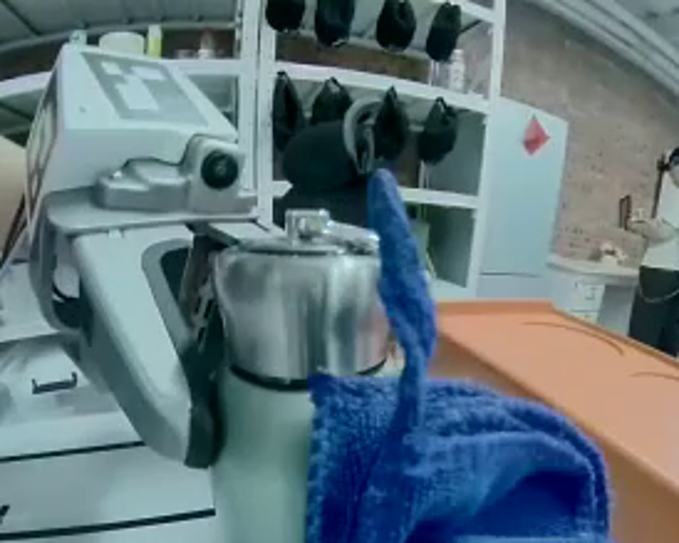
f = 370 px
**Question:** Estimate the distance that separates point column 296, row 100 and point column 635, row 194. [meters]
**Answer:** 3.140

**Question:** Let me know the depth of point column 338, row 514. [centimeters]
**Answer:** 6.4

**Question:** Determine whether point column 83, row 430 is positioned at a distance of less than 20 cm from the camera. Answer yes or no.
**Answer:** no

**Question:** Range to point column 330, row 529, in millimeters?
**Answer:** 63

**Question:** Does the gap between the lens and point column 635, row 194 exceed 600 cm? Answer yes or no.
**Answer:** no

